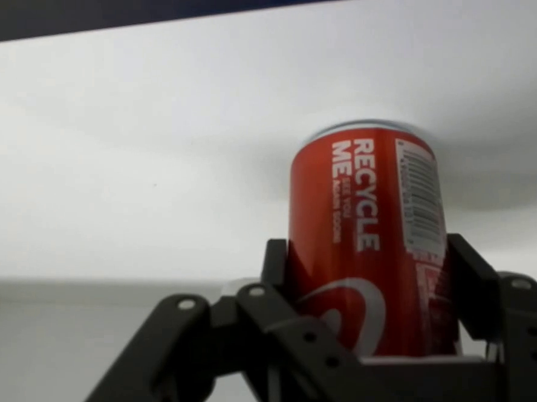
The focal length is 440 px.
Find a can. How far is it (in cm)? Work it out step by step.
Location: (367, 236)
Endpoints: (288, 244), (445, 235)
Size in the image = sqrt((445 - 288)^2 + (244 - 235)^2) = 157 px
Real size: about 5.1 cm
Distance from the camera = focal length * real size / size in the image = 440 * 5.1 / 157 = 14.3 cm
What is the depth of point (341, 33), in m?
0.124
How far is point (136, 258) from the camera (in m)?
0.311
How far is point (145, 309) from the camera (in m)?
0.421
